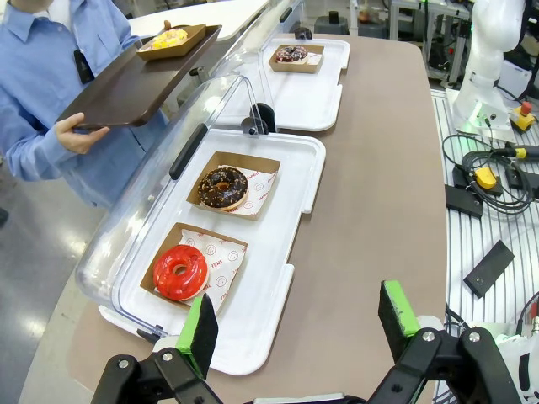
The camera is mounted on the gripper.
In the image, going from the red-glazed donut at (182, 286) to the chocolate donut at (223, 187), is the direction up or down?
Up
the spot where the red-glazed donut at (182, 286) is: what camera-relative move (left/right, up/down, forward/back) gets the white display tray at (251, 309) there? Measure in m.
Left 0.105 metres / up 0.032 metres / forward 0.003 metres
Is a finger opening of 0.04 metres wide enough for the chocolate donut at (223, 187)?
No
